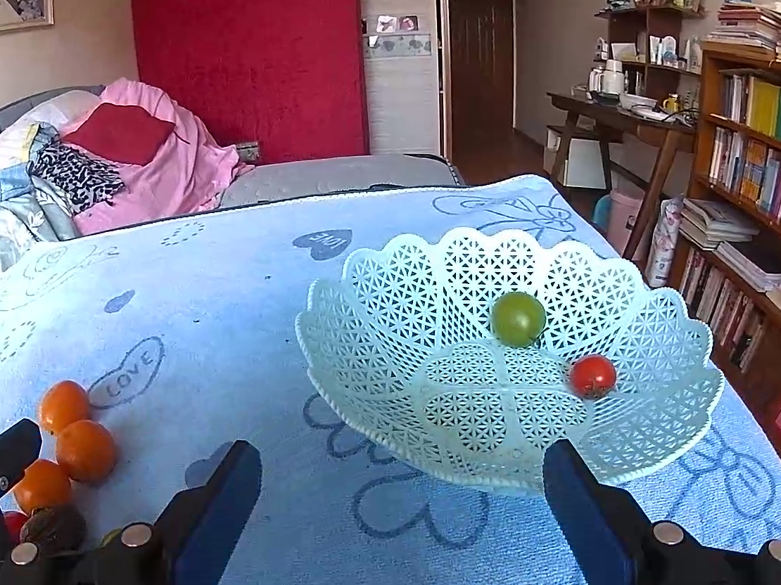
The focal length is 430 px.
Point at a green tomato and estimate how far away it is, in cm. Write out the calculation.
Position in the image: (518, 318)
Edge pixels: (490, 319), (545, 319)
Span in the image = 545 - 490 = 55 px
True span ≈ 3.5 cm
Depth = focal length × true span / span in the image = 430 × 3.5 / 55 = 27.4 cm
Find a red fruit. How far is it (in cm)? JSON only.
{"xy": [592, 375], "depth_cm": 21.7}
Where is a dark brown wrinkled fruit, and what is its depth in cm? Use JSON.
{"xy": [57, 528], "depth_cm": 14.1}
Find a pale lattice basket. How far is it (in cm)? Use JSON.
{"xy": [401, 350], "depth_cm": 26.3}
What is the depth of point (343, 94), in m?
2.676
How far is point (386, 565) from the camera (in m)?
0.165
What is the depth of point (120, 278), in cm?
39.5
